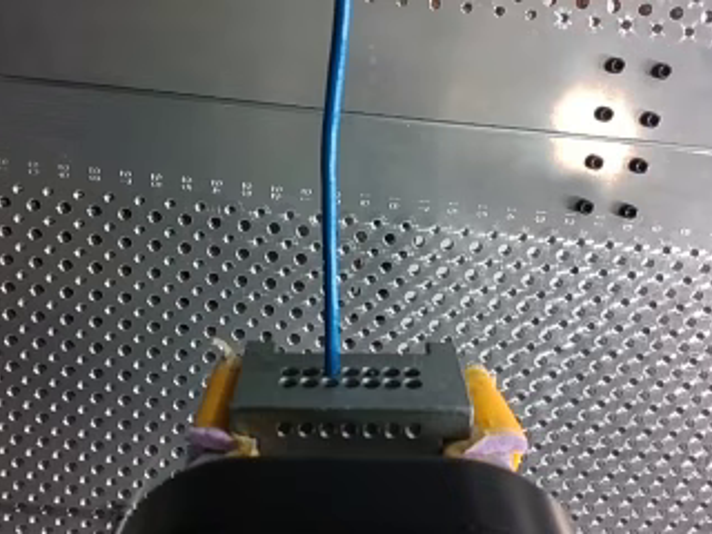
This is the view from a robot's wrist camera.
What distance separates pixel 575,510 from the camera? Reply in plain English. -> In camera coordinates, pixel 575,510 has a depth of 52.6 centimeters.
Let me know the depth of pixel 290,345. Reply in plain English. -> Pixel 290,345 appears at a camera distance of 48.0 centimeters.
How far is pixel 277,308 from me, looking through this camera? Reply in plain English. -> The camera sees pixel 277,308 at a depth of 47.1 centimeters.
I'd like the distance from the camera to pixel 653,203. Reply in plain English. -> From the lens, pixel 653,203 is about 45.7 centimeters away.
